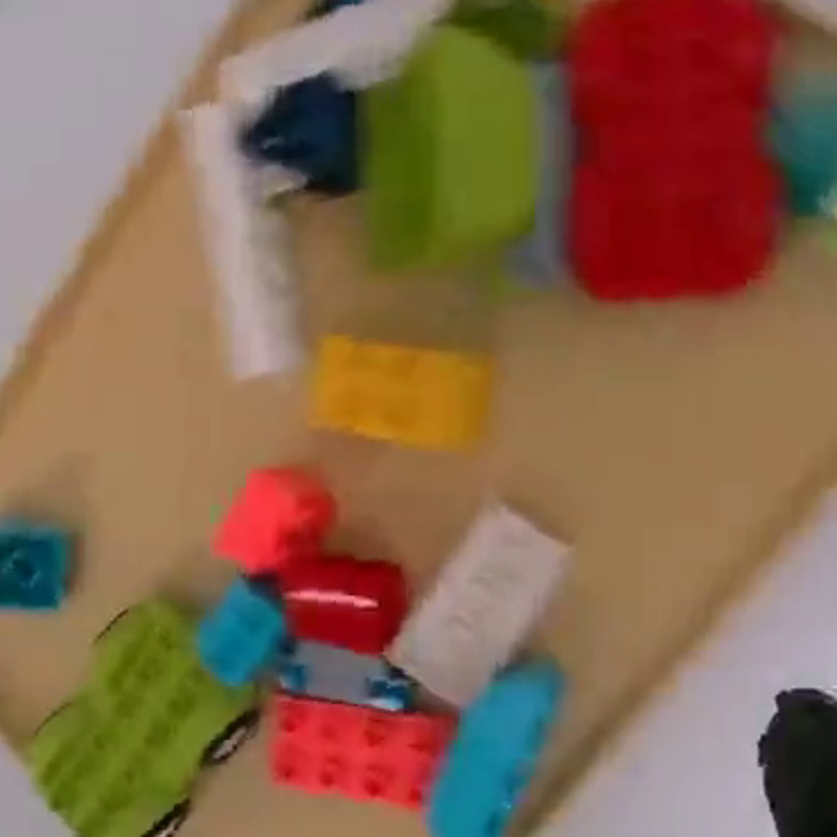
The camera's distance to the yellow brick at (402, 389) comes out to 11 inches.
